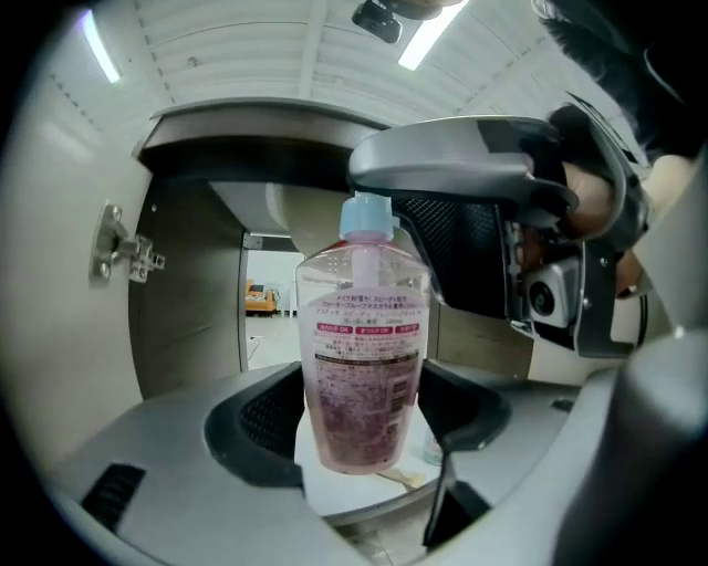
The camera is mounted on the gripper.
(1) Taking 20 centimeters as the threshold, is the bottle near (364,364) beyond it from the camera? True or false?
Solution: False
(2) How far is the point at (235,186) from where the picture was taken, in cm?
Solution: The depth is 24.7 centimeters.
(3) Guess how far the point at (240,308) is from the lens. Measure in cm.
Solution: Close to 44.6 centimeters.
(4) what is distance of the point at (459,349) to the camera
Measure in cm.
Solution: 53.5 centimeters.
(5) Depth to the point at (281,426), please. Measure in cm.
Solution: I'd say 7.5 centimeters.
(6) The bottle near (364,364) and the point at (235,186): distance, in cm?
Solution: Somewhere around 36.3 centimeters.
